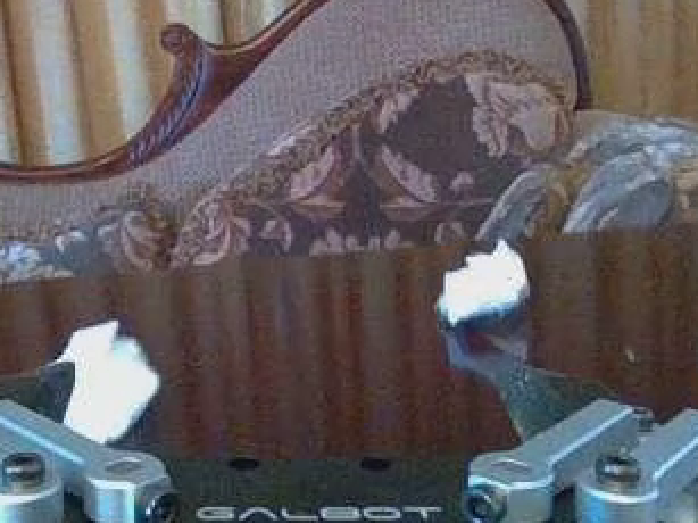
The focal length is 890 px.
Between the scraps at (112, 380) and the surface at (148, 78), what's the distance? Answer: Looks like 197 cm.
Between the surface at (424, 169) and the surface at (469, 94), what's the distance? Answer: Looks like 15 cm.
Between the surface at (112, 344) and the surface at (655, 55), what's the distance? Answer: Looks like 228 cm.
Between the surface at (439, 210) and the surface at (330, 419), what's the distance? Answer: Looks like 115 cm.
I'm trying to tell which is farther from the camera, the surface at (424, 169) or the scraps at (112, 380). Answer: My answer is the surface at (424, 169).
